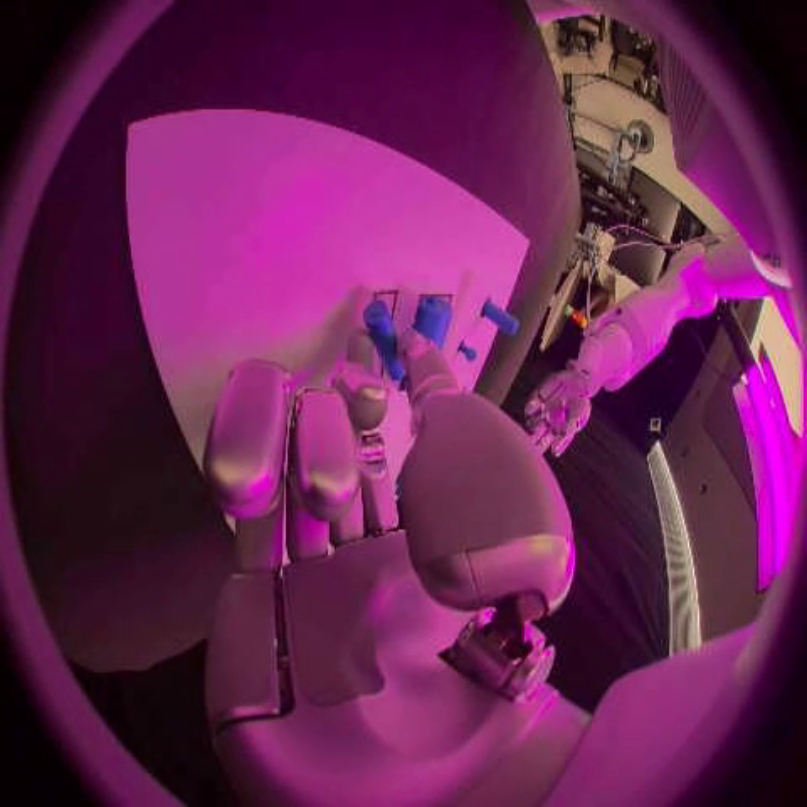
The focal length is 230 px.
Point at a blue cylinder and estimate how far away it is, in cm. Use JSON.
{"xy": [432, 318], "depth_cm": 14.5}
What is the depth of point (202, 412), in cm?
9.2
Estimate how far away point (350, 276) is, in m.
0.120
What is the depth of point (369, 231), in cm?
11.2
